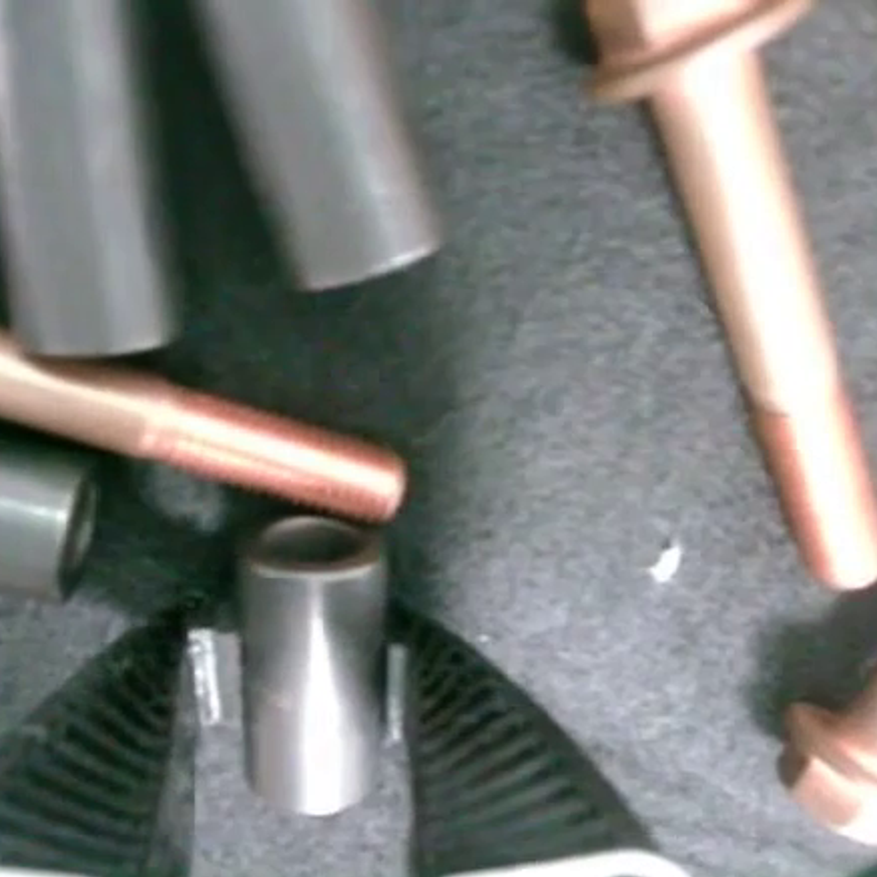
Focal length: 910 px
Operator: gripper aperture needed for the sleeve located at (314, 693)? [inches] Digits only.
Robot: 0.8
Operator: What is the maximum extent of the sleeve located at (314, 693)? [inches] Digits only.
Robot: 1.6
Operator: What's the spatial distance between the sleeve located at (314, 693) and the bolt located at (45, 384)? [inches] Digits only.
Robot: 2.1
